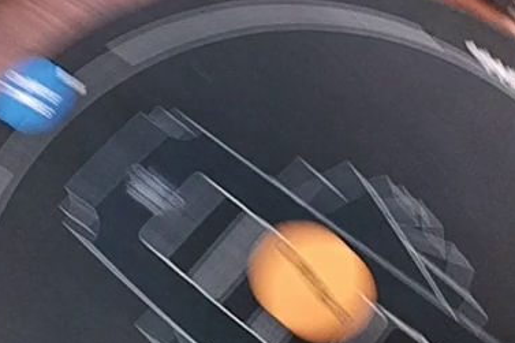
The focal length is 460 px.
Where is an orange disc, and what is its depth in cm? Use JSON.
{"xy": [313, 284], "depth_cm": 21.2}
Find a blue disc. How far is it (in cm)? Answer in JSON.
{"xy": [34, 94], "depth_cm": 24.6}
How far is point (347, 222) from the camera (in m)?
0.229
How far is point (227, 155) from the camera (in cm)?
24.0
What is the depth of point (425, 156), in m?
0.248
